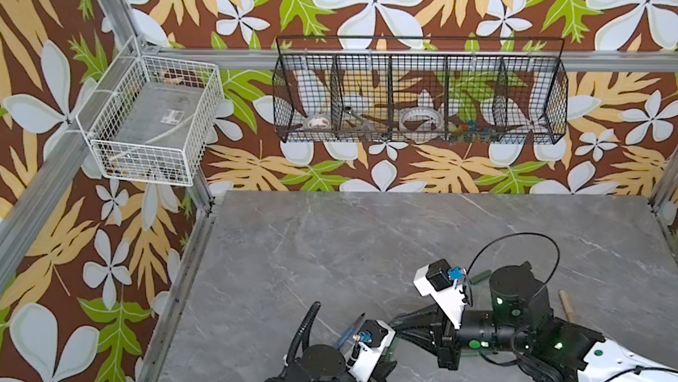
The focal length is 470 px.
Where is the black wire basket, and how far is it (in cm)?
(358, 89), 101.5 cm
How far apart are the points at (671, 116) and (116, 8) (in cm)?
115.3
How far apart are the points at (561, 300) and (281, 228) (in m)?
0.69
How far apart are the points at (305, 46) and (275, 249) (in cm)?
46.2
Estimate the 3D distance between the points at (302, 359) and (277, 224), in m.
0.66
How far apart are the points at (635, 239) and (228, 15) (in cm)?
102.0
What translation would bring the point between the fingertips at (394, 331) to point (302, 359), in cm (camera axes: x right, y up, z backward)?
-11.1, -1.2, 12.6
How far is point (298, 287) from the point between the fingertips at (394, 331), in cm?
42.2
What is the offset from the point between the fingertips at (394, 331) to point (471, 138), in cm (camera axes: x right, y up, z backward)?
14.8, 34.5, -23.9
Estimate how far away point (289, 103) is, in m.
1.01
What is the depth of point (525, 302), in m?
0.57
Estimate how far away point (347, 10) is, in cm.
88.9
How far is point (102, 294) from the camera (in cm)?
85.4
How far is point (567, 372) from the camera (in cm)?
57.0
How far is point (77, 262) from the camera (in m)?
0.79
